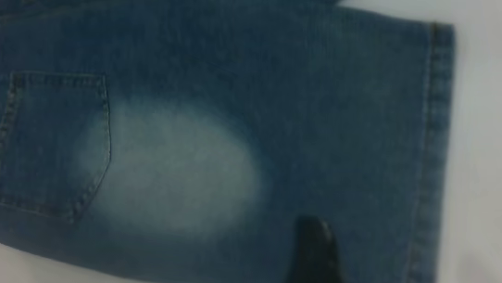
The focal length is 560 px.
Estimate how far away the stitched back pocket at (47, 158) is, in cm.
45.4
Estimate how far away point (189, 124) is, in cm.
42.1
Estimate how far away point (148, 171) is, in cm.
42.1
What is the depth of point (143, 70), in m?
0.45
